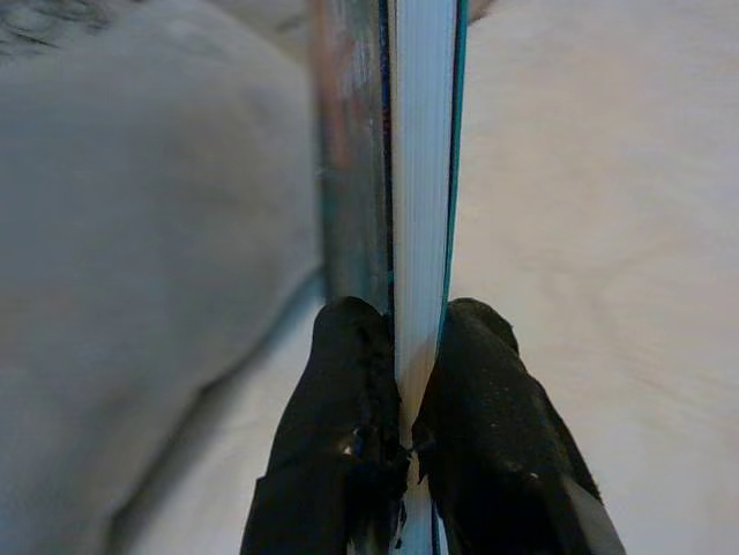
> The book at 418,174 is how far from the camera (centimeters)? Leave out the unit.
7
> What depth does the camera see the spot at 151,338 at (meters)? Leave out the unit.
0.25
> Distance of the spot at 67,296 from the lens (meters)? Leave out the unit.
0.22
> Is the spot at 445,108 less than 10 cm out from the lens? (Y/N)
Y.
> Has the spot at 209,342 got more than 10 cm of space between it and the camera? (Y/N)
Y.
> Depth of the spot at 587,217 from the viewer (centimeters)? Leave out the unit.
37
